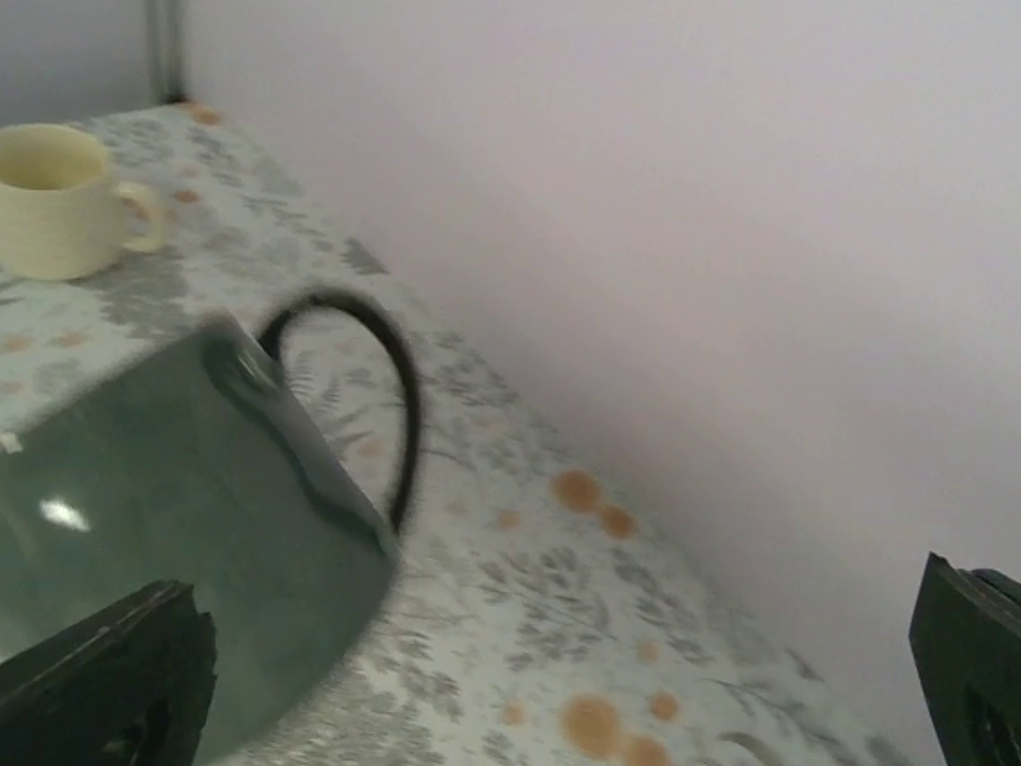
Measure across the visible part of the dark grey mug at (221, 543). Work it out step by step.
Actual size ~ 8.1 cm
Endpoints: (107, 381), (318, 680)
Size in the image = sqrt((318 - 107)**2 + (680 - 381)**2) = 366 px
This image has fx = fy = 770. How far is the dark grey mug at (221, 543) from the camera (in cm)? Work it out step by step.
Distance from the camera = focal length * actual size / size in the image = 770 * 8.1 / 366 = 17.0 cm
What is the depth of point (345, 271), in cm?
71.8
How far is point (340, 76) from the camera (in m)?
0.677
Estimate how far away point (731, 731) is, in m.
0.518
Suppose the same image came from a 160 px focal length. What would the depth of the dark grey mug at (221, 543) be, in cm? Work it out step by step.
Distance from the camera = focal length * actual size / size in the image = 160 * 8.1 / 366 = 3.5 cm
